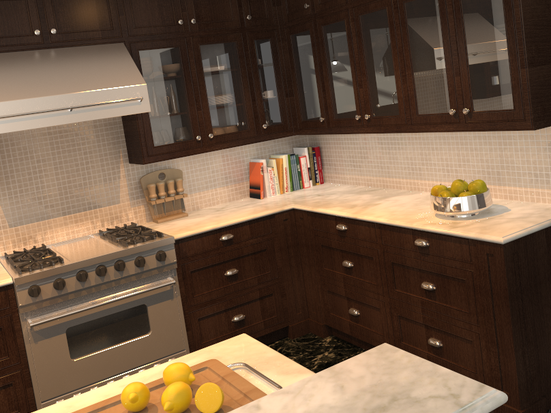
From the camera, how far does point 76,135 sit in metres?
3.92

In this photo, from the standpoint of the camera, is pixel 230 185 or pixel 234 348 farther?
pixel 230 185

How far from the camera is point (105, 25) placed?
366 centimetres

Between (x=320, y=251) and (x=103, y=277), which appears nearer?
(x=103, y=277)

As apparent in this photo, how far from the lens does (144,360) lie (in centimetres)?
366

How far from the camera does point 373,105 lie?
368 cm

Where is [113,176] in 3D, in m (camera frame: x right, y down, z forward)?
(-1.10, -0.21, 4.08)

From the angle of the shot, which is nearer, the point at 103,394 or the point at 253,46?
the point at 103,394

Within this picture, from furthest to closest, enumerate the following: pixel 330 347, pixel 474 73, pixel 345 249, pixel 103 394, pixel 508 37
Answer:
pixel 330 347 → pixel 345 249 → pixel 474 73 → pixel 508 37 → pixel 103 394

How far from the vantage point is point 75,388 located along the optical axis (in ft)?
11.3

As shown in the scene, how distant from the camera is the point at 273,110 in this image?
4.35 meters

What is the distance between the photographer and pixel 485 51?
2.90 meters

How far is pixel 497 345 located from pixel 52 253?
96.7 inches

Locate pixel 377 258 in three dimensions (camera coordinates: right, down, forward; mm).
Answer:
(583, 295, 3500)

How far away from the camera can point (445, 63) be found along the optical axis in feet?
10.3

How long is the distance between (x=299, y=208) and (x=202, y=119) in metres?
0.90

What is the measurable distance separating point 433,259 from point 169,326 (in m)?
1.63

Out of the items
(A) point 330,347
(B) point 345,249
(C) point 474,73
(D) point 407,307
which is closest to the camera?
(C) point 474,73

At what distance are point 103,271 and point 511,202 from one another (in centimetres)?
227

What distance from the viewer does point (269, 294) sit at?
13.5 ft

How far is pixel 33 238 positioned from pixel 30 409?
3.40 ft

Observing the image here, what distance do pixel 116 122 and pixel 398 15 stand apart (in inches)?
78.2

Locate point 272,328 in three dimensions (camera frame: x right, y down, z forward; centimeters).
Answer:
(-2, 82, 414)
